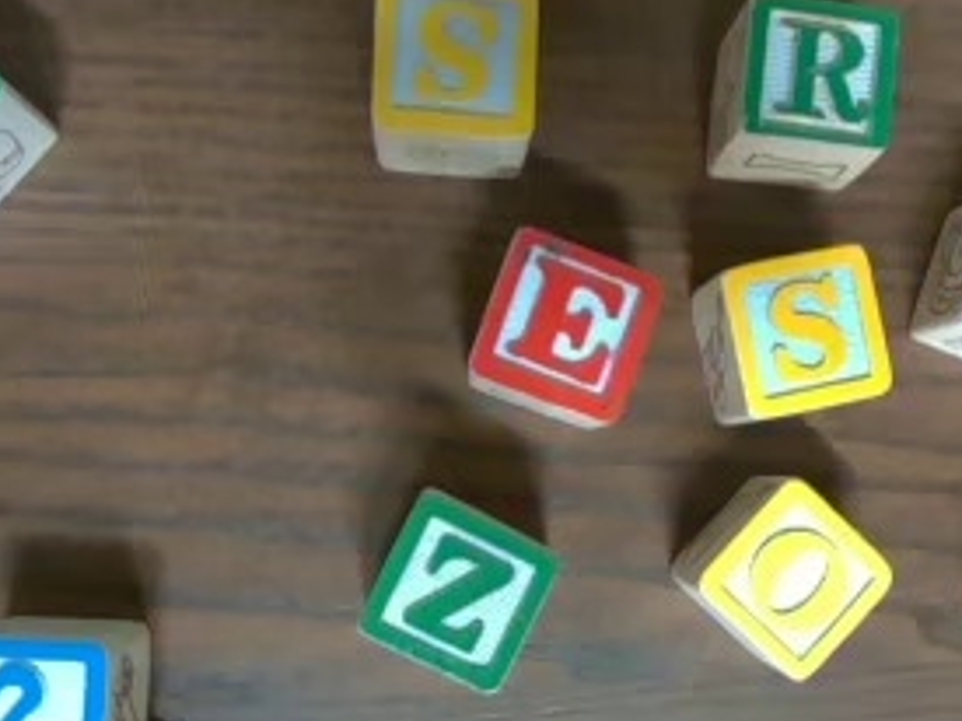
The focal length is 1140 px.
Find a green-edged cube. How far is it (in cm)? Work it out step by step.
Location: (467, 575)
Edge pixels: (388, 557), (529, 627)
Apparent span = √((529 − 388)² + (627 − 557)²) = 157 px
Actual span ≈ 3.0 cm
Depth = focal length × actual span / apparent span = 1140 × 3.0 / 157 = 21.8 cm
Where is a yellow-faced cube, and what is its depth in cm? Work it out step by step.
Location: (785, 575)
Edge pixels: (729, 631), (840, 520)
Apparent span = √((840 − 729)² + (631 − 520)²) = 157 px
Actual span ≈ 3.1 cm
Depth = focal length × actual span / apparent span = 1140 × 3.1 / 157 = 22.5 cm
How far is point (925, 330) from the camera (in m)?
0.248
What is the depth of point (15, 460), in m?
0.233
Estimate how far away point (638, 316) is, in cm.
21.7
